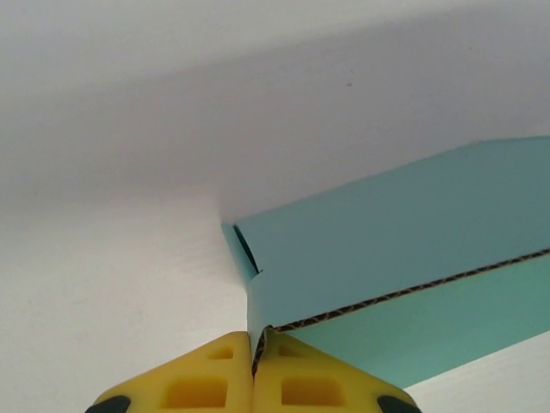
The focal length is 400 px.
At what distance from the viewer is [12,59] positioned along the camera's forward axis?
181 millimetres

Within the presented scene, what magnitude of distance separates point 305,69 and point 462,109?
9.1 centimetres

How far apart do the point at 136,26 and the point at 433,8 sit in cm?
15.7

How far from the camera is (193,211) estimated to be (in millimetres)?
200

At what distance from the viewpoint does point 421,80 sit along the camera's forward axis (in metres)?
0.219

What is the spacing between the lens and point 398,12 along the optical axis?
215 mm

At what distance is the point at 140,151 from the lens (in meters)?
0.194

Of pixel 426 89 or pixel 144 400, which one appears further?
pixel 426 89

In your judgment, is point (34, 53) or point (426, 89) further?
point (426, 89)

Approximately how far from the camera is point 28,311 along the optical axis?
188 mm

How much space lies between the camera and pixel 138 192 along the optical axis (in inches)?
7.67

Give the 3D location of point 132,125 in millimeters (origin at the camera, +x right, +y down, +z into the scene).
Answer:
(-71, -40, 193)

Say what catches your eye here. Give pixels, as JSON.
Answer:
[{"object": "box", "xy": [408, 267]}]

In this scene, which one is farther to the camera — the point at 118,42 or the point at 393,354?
the point at 393,354

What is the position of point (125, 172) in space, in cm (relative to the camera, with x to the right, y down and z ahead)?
(-7.4, -1.7, 19.3)

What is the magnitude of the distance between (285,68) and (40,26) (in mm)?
121

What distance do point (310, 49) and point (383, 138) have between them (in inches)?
2.39

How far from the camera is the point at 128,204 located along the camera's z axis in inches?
7.65
